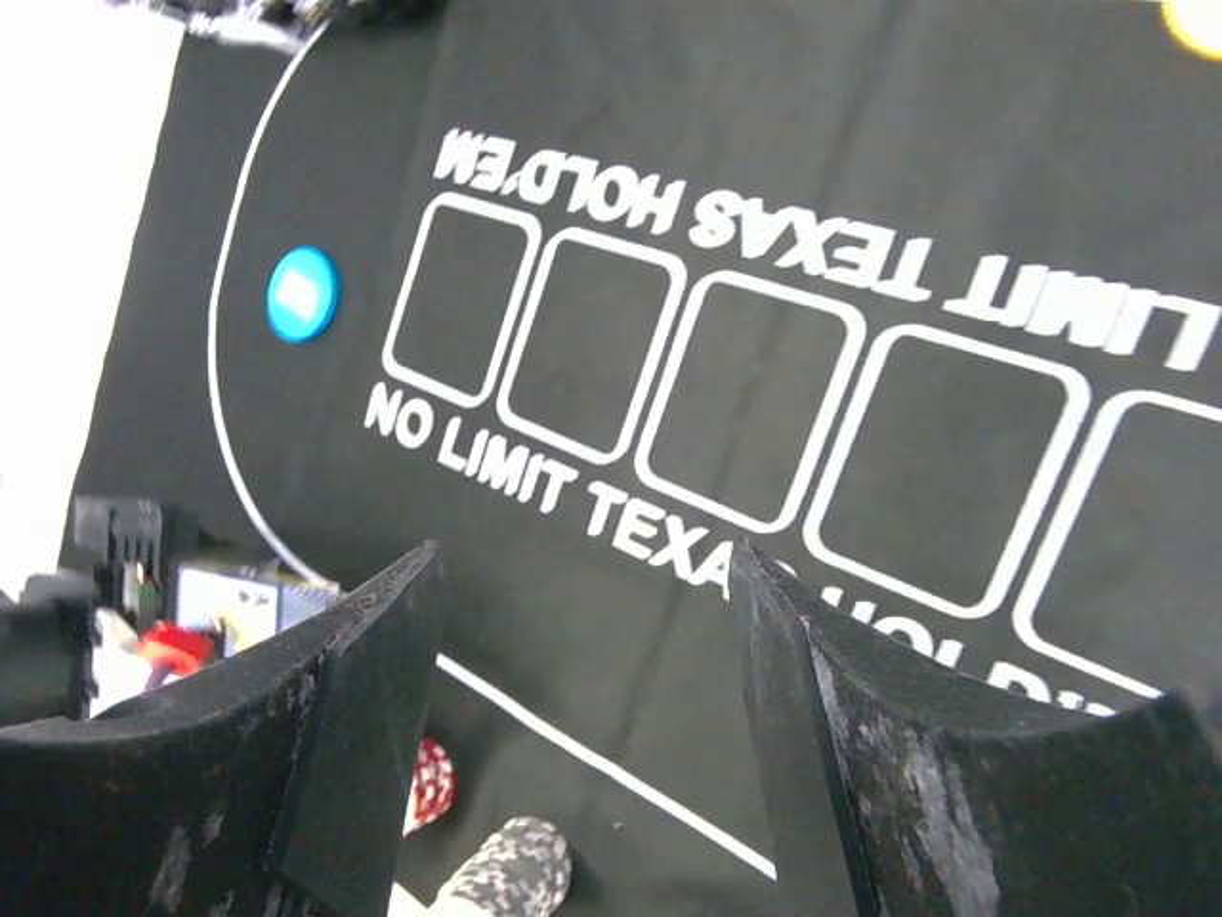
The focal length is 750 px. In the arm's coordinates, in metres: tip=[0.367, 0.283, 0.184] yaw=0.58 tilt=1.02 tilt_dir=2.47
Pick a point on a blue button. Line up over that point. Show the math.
Blue button: at (302, 287)
Spot straight below the gripper: (791, 536)
Error right in the image ~ -0.268 m
Error up in the image ~ 0.137 m
Image right, in the arm's axes = (cos(yaw), sin(yaw)) = (cos(0.58), sin(0.58)) = (0.836, 0.548)
Image up, in the arm's axes = (-sin(yaw), cos(yaw)) = (-0.548, 0.836)
Move = error right * image right + error up * image up = -0.268 * (0.836, 0.548) + 0.137 * (-0.548, 0.836) = (-0.299, -0.032) m
Target = tip + move = (0.367, 0.283) + (-0.299, -0.032) = (0.068, 0.251) m
Length of the move = sqrt((-0.299)**2 + (-0.032)**2) = 0.301 m
Already lined up (within 0.02 m)? 0.301 >= 0.02, so no
